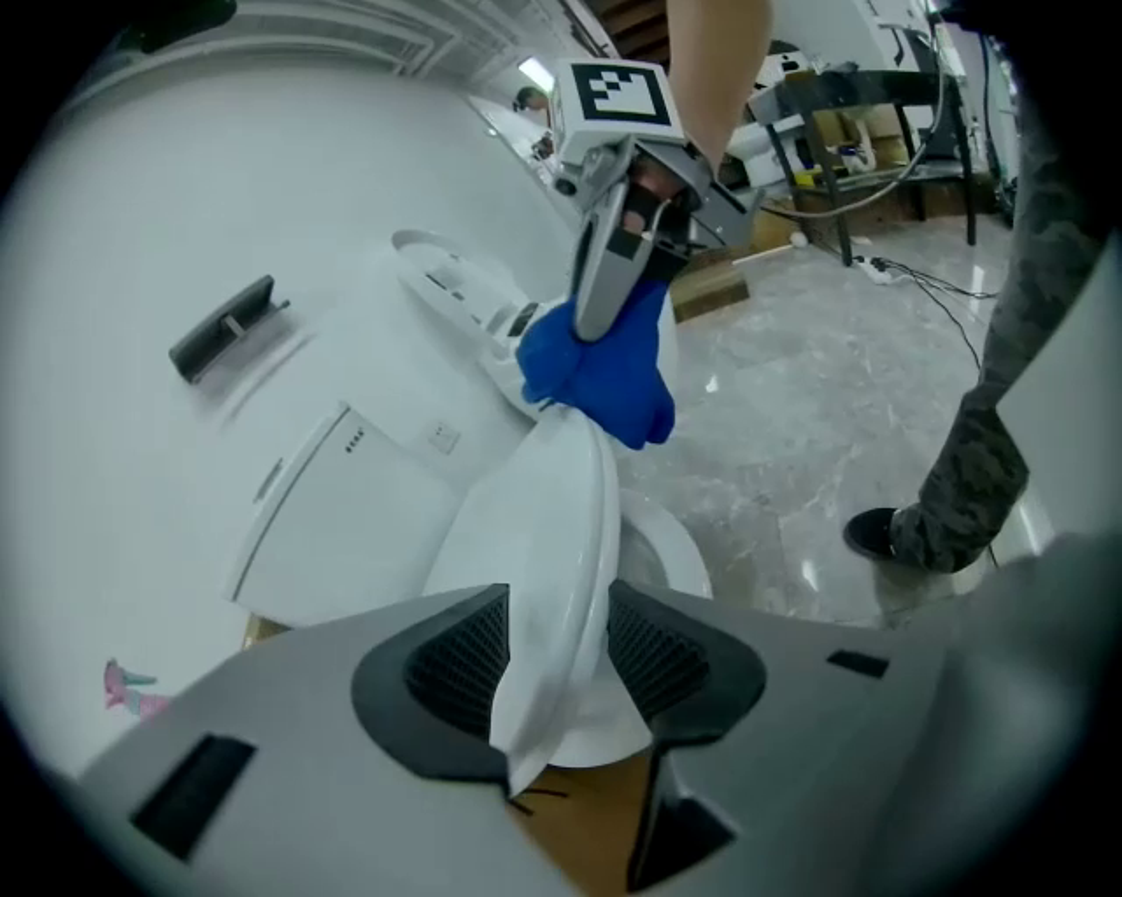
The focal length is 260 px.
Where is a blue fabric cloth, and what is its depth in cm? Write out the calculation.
Position in the image: (609, 379)
Endpoints: (522, 374), (657, 364)
Span in the image = sqrt((657 - 522)^2 + (374 - 364)^2) = 135 px
Actual span: about 10.1 cm
Distance from the camera = focal length * actual span / span in the image = 260 * 10.1 / 135 = 19.5 cm
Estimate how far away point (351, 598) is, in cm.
31.8
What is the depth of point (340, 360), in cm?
56.6
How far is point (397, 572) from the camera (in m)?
0.385
